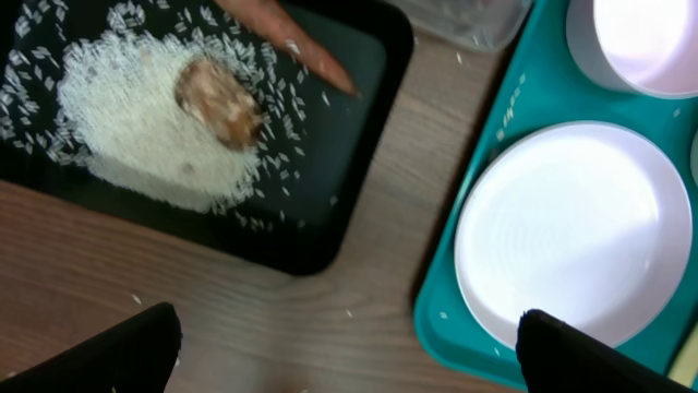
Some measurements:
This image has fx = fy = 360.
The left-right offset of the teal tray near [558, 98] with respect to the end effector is 16cm right.
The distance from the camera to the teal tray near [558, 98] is 27cm.
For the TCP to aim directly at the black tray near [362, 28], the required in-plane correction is 1cm right and 7cm up.
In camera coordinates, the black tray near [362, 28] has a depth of 25cm.
